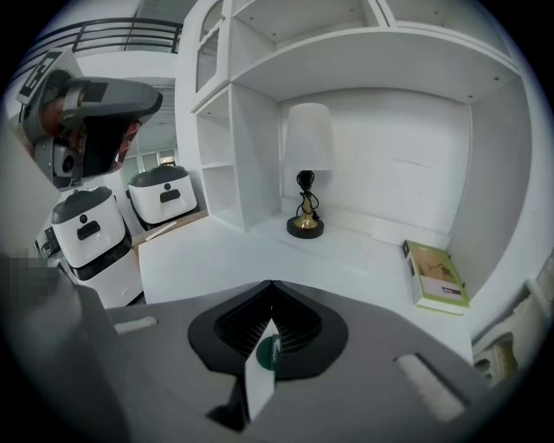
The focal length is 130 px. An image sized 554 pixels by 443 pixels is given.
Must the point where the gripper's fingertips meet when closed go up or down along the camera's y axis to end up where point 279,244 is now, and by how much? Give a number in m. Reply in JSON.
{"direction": "down", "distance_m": 0.028}

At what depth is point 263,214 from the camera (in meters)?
0.535

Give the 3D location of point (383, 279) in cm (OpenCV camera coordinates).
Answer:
(26.3, 14.7, 24.7)

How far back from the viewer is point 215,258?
1.151 ft

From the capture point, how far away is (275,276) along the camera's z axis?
11.53 inches

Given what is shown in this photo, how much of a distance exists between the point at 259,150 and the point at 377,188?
0.426m

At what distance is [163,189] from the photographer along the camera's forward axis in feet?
2.640

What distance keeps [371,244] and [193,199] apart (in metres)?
1.295

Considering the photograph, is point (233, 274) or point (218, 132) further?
point (218, 132)

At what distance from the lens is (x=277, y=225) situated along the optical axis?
504 mm

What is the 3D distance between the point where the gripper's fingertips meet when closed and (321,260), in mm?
263

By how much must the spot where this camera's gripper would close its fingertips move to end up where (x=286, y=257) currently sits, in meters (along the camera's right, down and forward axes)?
(0.038, 0.054, 0.243)

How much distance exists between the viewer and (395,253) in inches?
12.46

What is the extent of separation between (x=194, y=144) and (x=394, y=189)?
142.2 cm

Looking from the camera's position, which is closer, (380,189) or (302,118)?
(302,118)

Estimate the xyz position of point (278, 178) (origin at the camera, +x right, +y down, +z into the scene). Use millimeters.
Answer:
(12, -171, 549)

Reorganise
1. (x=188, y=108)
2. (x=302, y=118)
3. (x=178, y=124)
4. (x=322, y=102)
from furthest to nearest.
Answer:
(x=178, y=124) → (x=188, y=108) → (x=322, y=102) → (x=302, y=118)

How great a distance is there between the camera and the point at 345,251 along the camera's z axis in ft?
1.138

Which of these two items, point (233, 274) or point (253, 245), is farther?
point (253, 245)

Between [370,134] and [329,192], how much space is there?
0.247 meters

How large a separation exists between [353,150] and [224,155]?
57.1 cm

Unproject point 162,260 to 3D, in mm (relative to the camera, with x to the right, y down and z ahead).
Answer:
(-355, 134, 324)

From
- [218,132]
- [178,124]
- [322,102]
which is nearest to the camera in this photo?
[322,102]

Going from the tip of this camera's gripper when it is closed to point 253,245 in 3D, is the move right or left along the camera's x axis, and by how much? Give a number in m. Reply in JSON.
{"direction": "left", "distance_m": 0.064}

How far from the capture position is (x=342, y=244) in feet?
1.230

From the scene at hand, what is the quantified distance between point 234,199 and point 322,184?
0.476 m

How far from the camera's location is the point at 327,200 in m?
0.486
